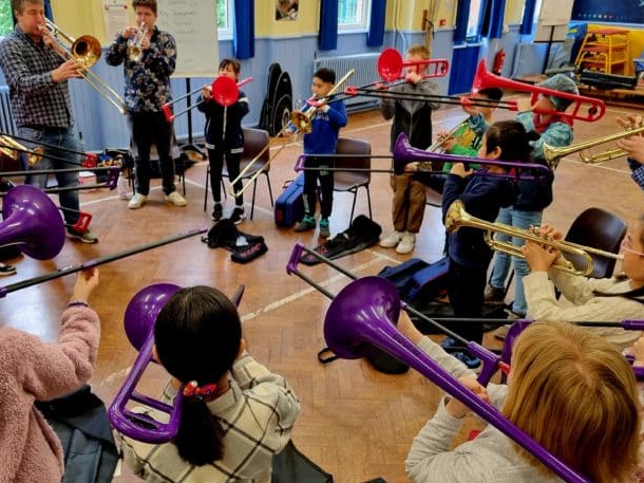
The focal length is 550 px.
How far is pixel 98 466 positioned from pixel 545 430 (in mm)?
2085

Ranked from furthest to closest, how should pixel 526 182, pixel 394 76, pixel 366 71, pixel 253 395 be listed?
pixel 366 71
pixel 394 76
pixel 526 182
pixel 253 395

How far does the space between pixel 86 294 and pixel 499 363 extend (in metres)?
1.25

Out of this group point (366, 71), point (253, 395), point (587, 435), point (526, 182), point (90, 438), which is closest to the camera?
point (587, 435)

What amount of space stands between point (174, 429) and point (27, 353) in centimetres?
44

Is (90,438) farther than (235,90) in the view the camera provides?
No

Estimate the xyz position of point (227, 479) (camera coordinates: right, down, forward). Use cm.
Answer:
(-23, 59, 135)

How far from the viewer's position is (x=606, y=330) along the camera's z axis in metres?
1.92

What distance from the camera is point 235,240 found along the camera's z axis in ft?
15.3

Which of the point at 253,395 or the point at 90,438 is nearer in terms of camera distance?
the point at 253,395

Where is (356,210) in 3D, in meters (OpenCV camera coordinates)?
(0.34, -0.31, 5.64)

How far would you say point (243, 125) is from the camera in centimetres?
843

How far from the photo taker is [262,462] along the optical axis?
4.51 ft

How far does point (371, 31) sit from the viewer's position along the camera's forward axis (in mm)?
9818

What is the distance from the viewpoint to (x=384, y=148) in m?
7.83

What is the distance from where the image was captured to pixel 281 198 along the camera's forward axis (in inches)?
200

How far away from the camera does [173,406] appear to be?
1284 mm

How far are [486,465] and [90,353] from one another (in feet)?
3.61

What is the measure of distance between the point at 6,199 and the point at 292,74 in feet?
24.0

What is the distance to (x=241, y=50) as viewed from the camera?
7860 mm

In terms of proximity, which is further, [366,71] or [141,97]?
[366,71]

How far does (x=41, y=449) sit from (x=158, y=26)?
225 inches

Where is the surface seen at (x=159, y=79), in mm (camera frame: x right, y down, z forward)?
(-1501, -1493, 5083)
